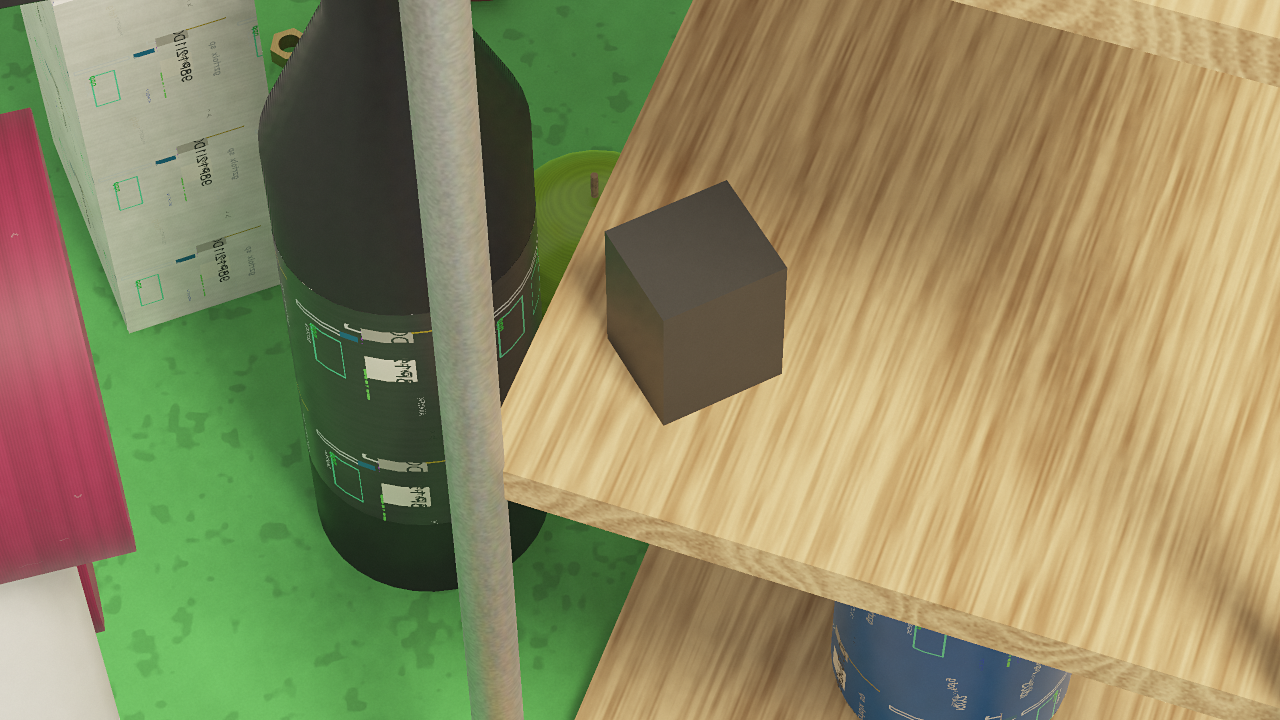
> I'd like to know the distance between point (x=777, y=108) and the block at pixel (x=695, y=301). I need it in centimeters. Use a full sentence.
The estimated distance from the block at pixel (x=695, y=301) to point (x=777, y=108) is 10.6cm.
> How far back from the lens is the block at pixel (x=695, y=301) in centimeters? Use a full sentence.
In this image, the depth of the block at pixel (x=695, y=301) is roughly 75.2cm.
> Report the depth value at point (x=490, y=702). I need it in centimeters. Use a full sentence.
Along the camera's viewing axis, point (x=490, y=702) is 86.1cm out.
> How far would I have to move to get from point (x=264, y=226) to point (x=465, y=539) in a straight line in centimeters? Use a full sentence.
The 3D distance between point (x=264, y=226) and point (x=465, y=539) comes to 30.0cm.
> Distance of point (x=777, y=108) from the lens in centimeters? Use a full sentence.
Point (x=777, y=108) appears at a camera distance of 84.2cm.
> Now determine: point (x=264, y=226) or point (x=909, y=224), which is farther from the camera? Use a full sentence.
Looking at point (x=264, y=226) and point (x=909, y=224), the one further back is point (x=264, y=226).
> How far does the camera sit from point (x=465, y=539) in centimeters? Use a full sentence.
From the viewpoint of this photo, point (x=465, y=539) is 79.6cm away.
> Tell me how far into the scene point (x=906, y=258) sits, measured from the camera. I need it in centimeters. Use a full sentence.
From where the picture was taken, point (x=906, y=258) is about 81.3cm away.
